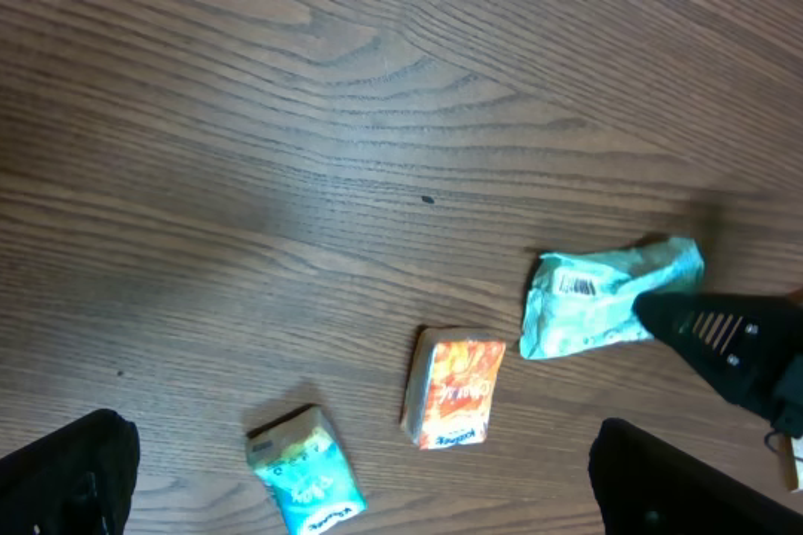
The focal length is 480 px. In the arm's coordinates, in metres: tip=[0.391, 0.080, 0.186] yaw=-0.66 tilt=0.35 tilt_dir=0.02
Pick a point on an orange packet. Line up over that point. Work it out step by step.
Orange packet: at (457, 357)
Going straight down, the gripper lands at: (266, 249)
Offset right in the picture ≈ 0.111 m
Offset up in the picture ≈ -0.067 m
Picture right, in the arm's axes = (cos(yaw), sin(yaw)) = (cos(-0.66), sin(-0.66)) = (0.790, -0.613)
Picture up, in the arm's axes = (-sin(yaw), cos(yaw)) = (0.613, 0.790)
Move = offset right · picture right + offset up · picture up = 0.111 · (0.790, -0.613) + (-0.067) · (0.613, 0.790) = (0.047, -0.121) m
Target = tip + move = (0.391, 0.080) + (0.047, -0.121) = (0.438, -0.041) m
Length of the move = √(0.047² + (-0.121)²) = 0.130 m
Lined up before moving (within 0.02 m)? 0.130 ≥ 0.02, so no
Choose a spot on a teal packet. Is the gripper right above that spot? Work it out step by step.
Teal packet: at (586, 287)
Going straight down, the gripper lands at: (266, 249)
Offset right in the picture ≈ 0.199 m
Offset up in the picture ≈ -0.028 m
Picture right, in the arm's axes = (cos(yaw), sin(yaw)) = (cos(-0.66), sin(-0.66)) = (0.790, -0.613)
Picture up, in the arm's axes = (-sin(yaw), cos(yaw)) = (0.613, 0.790)
Move = offset right · picture right + offset up · picture up = 0.199 · (0.790, -0.613) + (-0.028) · (0.613, 0.790) = (0.140, -0.144) m
Target = tip + move = (0.391, 0.080) + (0.140, -0.144) = (0.531, -0.064) m
Length of the move = √(0.140² + (-0.144)²) = 0.201 m
Lined up (within 0.02 m)? 0.201 ≥ 0.02, so no
